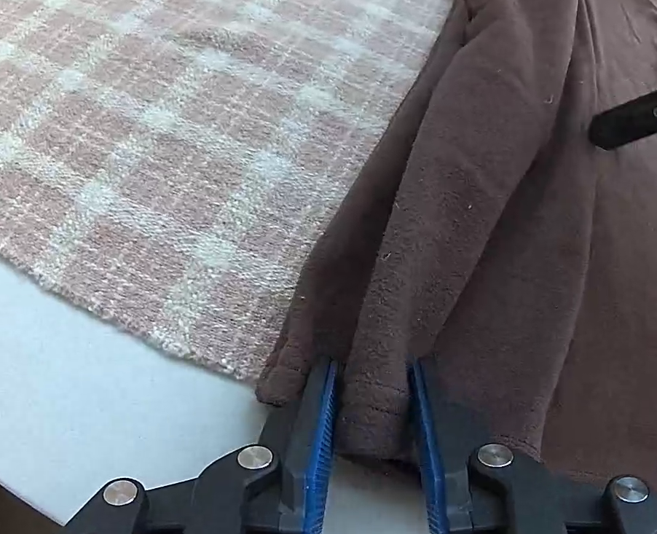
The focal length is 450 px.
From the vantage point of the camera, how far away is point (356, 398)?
0.110 m

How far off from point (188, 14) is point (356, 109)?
0.092m

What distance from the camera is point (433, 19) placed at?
0.698 ft

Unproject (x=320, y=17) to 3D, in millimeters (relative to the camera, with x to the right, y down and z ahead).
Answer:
(-6, -120, 192)

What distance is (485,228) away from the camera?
13.9 centimetres

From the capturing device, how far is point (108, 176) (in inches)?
5.61

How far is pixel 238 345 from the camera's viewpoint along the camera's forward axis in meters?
0.135

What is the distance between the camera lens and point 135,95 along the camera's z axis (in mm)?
156

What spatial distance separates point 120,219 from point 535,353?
0.484 ft

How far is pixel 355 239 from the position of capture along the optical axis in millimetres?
143

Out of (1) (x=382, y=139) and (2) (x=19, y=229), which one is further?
(1) (x=382, y=139)

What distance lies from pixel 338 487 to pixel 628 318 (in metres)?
0.145

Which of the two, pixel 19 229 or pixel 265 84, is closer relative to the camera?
pixel 19 229

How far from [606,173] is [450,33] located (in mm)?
108

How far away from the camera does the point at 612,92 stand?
0.738ft

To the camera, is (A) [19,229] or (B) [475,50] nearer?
(A) [19,229]

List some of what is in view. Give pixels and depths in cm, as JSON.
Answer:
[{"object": "pink checked blanket", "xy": [105, 65], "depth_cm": 15.7}]

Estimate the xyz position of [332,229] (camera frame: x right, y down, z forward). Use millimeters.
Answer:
(1, -12, 147)
